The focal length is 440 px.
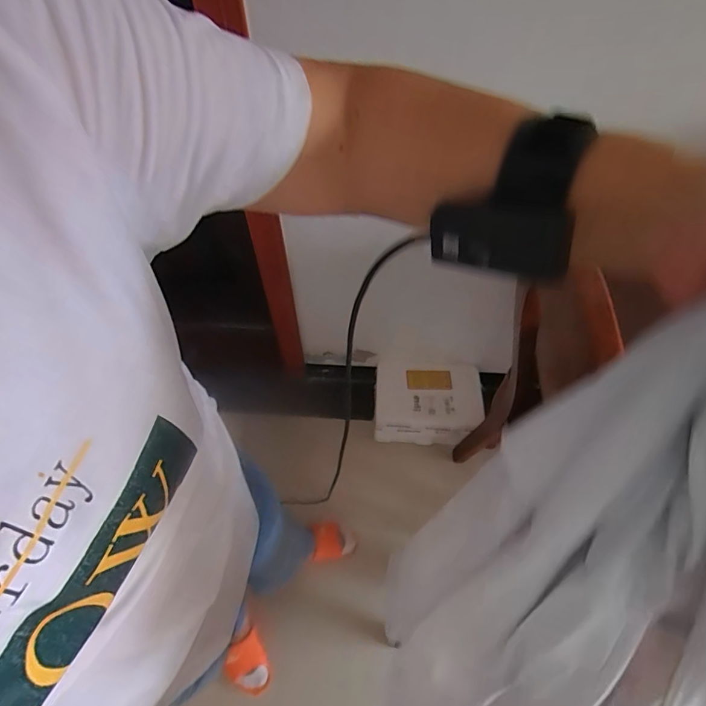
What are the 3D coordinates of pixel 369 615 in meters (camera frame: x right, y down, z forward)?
(0.044, 0.693, 1.151)

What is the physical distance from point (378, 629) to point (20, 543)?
1180mm

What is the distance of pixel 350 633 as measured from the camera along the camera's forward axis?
1147 mm

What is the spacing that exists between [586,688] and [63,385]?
0.921ft

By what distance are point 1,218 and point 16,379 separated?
0.196 feet

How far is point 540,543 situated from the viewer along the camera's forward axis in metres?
0.232

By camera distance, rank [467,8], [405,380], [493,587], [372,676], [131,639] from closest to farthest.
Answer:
[493,587], [131,639], [467,8], [372,676], [405,380]

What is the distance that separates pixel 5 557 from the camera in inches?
6.21

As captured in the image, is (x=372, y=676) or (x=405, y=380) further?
(x=405, y=380)

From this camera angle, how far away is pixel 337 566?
3.989 ft

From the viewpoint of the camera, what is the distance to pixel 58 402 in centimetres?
17.9

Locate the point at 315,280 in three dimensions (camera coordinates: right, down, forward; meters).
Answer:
(-0.096, -0.188, 1.129)

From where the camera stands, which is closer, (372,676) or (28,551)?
(28,551)

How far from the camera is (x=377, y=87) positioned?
10.26 inches

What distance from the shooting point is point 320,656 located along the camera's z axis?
113.2cm

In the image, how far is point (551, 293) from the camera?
0.639 meters

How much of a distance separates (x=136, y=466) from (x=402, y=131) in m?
0.229

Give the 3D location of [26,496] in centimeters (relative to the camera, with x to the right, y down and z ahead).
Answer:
(-12.7, 5.6, 16.9)

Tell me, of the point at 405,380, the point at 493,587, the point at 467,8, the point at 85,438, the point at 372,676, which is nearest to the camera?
the point at 85,438

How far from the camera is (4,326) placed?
0.163m

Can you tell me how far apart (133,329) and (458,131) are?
20.2 cm

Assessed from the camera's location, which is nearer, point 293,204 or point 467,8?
point 293,204

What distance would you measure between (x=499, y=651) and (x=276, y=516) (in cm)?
46.8
